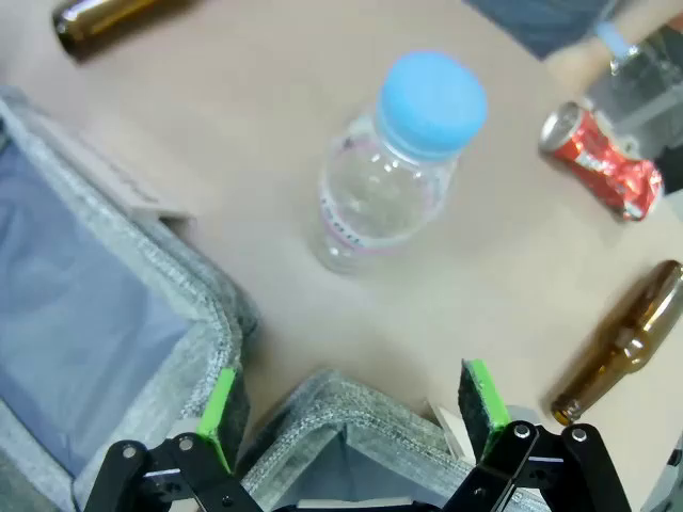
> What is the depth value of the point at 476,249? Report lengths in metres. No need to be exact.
Looks like 0.28 m.
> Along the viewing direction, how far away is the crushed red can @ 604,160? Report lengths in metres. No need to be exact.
Estimated at 0.27 m.
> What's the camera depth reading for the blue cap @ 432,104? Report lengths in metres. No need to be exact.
Maybe 0.10 m.
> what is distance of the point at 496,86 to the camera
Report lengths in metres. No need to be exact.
Around 0.31 m.
